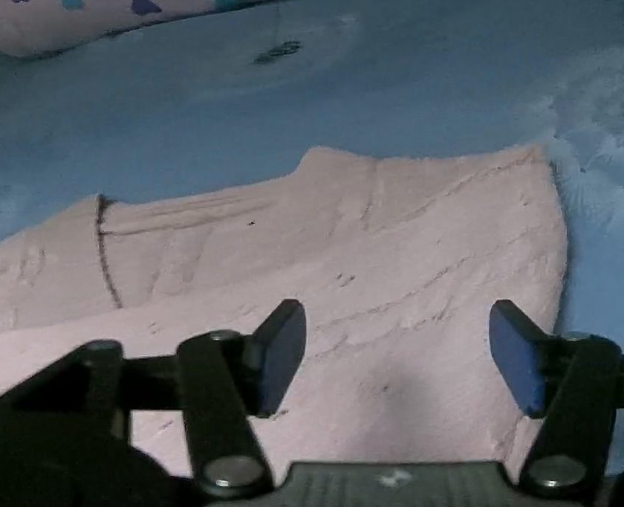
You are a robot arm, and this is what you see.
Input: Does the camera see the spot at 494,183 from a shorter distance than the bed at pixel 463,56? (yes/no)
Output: yes
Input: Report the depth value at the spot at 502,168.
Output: The camera is 26.4cm from the spot at 502,168.
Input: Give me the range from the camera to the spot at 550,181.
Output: Estimated at 25.1cm.
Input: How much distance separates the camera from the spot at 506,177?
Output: 25.8cm or so.
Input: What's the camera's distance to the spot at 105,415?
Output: Looks like 7.6cm.
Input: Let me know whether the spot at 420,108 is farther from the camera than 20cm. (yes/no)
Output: yes
